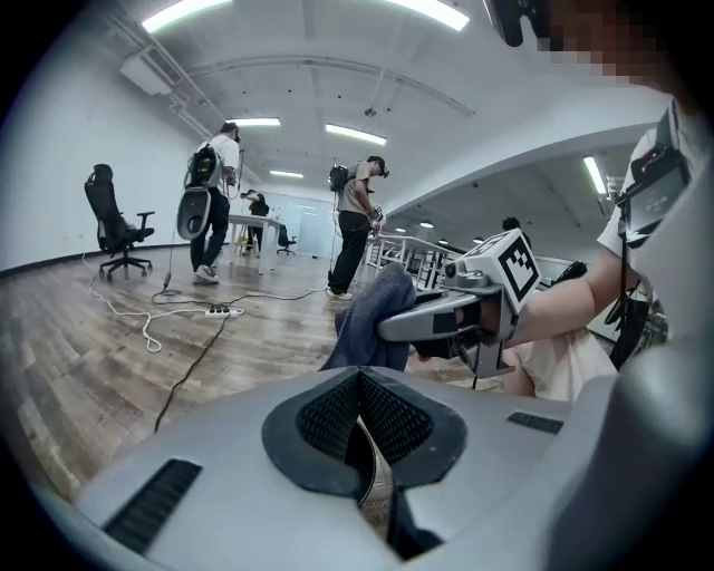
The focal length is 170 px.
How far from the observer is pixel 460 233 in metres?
4.780

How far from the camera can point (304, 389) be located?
0.075 meters

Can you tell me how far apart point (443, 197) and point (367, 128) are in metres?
2.393

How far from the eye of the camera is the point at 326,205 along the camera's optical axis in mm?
4829

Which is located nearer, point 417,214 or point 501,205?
point 501,205

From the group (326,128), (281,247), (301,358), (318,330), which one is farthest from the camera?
(281,247)

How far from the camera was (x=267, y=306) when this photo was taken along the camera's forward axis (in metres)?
1.225

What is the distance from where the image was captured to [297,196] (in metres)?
4.954

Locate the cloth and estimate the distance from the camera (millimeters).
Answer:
(376,313), 162 millimeters

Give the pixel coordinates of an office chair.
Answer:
(117,224)

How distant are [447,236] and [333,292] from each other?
4.800 metres

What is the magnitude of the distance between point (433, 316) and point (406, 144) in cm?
428.2

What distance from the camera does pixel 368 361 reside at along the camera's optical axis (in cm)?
16.4

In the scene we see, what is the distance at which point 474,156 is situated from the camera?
2101 mm

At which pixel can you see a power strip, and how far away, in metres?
(211,311), 0.846 metres

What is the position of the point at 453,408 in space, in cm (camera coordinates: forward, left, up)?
(5.5, -3.9, -5.2)

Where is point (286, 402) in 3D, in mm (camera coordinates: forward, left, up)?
(64, 32, -53)

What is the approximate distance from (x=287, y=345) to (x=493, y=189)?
14.684ft

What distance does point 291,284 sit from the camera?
1.934 meters

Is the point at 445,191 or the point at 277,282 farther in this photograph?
the point at 445,191
